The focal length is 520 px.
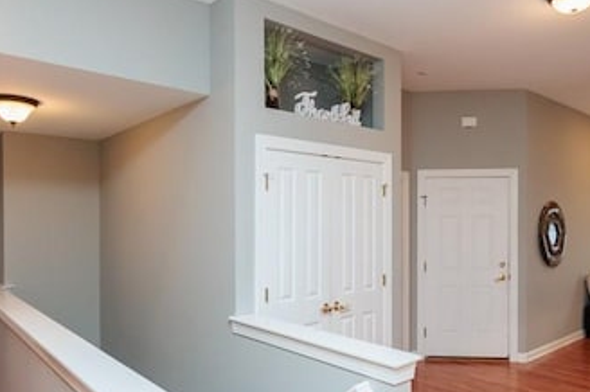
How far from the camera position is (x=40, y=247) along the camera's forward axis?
4.70 metres

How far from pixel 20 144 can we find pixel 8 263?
3.56 feet

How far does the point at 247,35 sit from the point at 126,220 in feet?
6.75

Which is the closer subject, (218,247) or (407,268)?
(218,247)

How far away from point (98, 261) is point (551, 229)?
4789mm

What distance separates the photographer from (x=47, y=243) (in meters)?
4.74

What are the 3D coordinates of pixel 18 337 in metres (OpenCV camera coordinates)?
(-1.61, 0.82, 2.88)

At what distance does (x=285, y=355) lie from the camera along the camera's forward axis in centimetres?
274

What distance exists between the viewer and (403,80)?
5.17 m

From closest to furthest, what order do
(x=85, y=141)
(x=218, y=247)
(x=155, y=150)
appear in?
1. (x=218, y=247)
2. (x=155, y=150)
3. (x=85, y=141)

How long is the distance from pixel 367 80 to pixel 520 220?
96.9 inches

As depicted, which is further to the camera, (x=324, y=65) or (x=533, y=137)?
(x=533, y=137)

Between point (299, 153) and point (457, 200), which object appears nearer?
point (299, 153)

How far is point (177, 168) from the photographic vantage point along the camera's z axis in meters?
3.72

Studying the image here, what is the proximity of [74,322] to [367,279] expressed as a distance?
9.47ft

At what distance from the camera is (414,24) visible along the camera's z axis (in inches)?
149

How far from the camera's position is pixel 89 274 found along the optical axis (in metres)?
4.94

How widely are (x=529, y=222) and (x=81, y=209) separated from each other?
4524 millimetres

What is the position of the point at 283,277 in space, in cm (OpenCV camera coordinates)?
(-8, 54, 331)

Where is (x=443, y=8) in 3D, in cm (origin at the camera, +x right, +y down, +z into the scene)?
(95, -119, 354)

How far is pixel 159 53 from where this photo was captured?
3168mm

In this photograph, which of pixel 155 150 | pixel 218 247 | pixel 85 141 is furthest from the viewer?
pixel 85 141

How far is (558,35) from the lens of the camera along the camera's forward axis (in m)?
4.05
